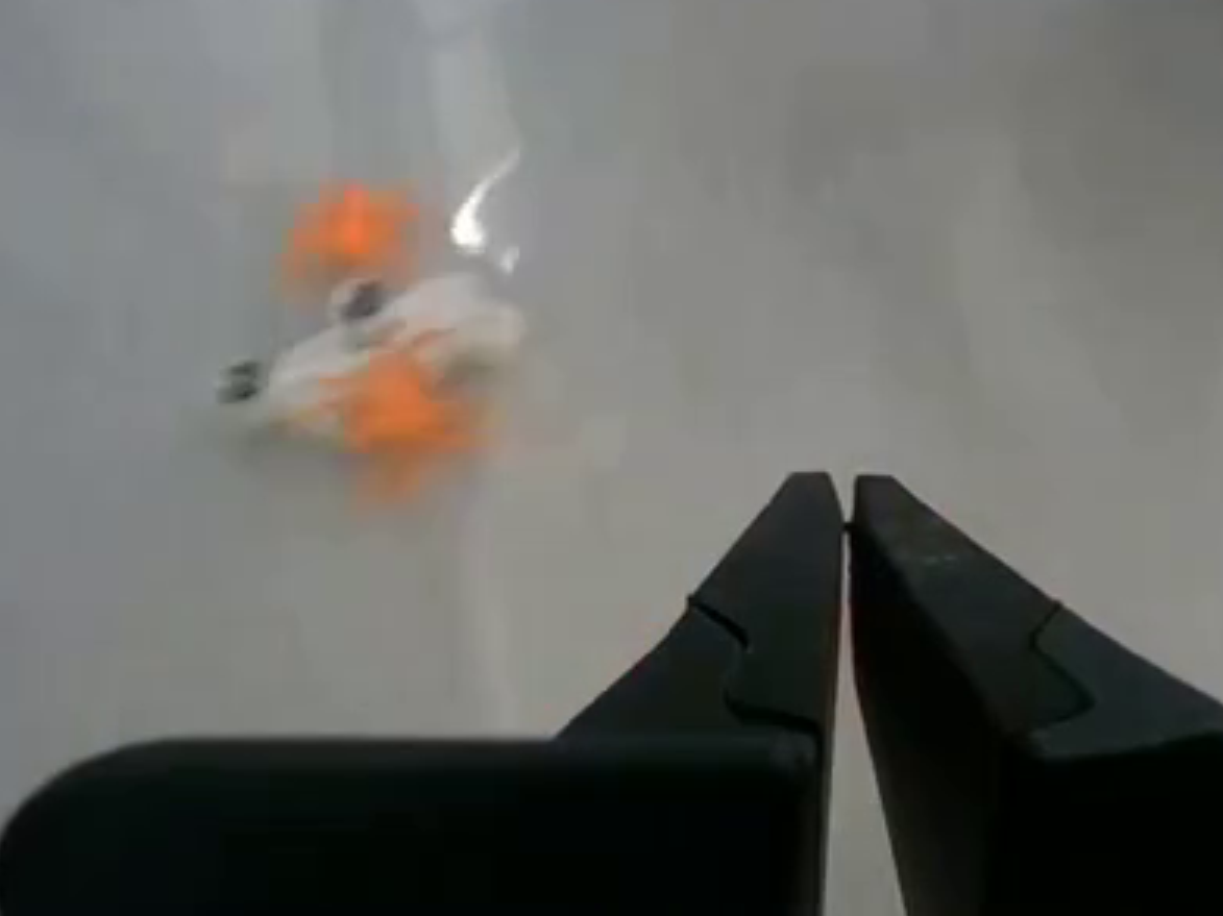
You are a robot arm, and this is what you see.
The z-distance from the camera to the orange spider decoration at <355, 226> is 213 mm.
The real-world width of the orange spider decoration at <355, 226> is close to 25 mm.
